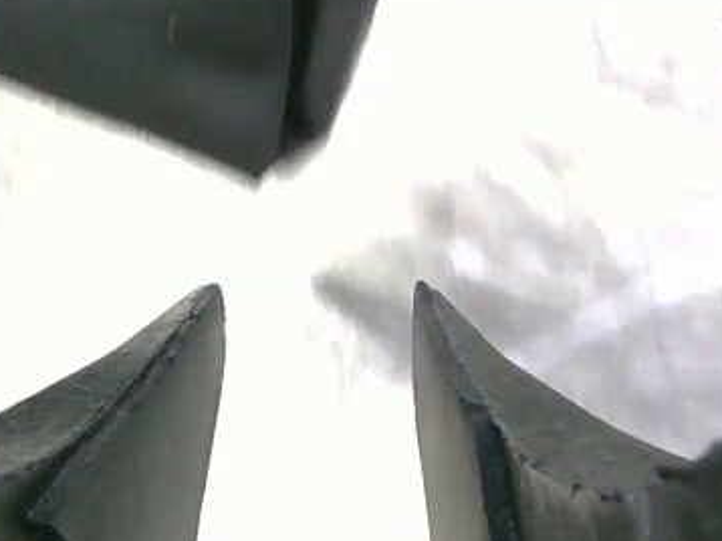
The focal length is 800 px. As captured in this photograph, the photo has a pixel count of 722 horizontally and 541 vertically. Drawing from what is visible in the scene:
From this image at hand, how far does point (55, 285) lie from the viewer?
0.643ft

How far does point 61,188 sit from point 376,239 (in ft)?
0.251

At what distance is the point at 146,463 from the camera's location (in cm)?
9.6

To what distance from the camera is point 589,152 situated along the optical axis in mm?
138

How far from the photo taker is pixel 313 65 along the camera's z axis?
0.147 meters

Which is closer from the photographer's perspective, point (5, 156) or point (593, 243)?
point (593, 243)

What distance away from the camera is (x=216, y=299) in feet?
0.477

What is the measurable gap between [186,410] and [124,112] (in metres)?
0.074

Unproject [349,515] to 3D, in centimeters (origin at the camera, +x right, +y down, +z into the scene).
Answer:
(-0.3, 5.9, 19.8)

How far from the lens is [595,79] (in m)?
0.133

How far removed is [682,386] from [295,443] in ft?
0.290

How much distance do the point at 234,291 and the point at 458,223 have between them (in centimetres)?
5.5

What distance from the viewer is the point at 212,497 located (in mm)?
211

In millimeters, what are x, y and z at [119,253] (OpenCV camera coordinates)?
(-56, -4, 184)

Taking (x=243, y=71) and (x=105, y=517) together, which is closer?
(x=105, y=517)

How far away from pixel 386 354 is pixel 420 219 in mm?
34

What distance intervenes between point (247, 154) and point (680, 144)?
81 mm

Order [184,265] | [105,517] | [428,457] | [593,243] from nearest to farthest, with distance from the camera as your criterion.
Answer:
[105,517] < [428,457] < [593,243] < [184,265]

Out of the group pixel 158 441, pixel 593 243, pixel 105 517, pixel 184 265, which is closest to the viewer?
pixel 105 517

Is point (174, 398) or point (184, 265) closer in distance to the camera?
point (174, 398)

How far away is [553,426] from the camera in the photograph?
8.5 cm

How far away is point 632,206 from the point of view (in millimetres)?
141

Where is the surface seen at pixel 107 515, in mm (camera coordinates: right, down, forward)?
(-26, 25, 81)
